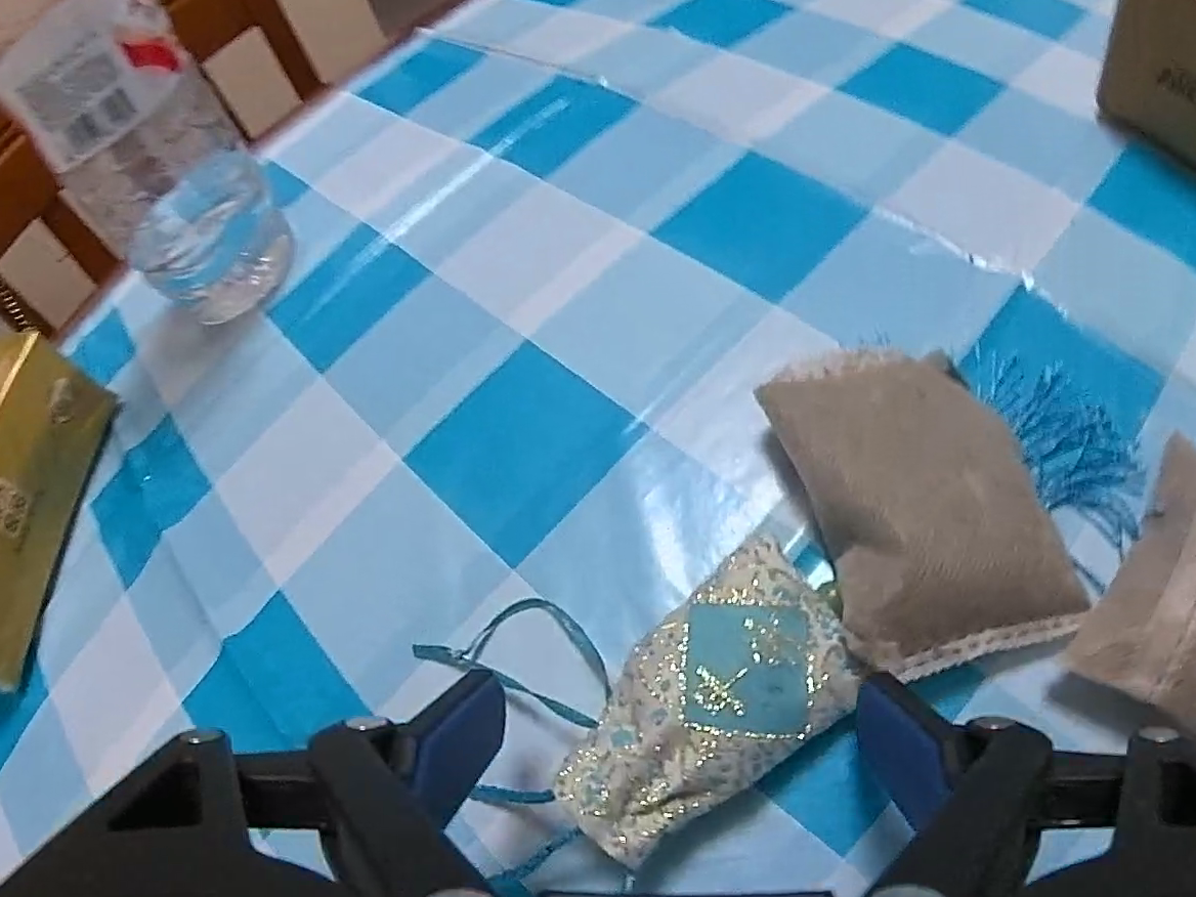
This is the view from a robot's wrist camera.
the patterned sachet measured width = 1.6 inches
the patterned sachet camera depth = 6.3 inches
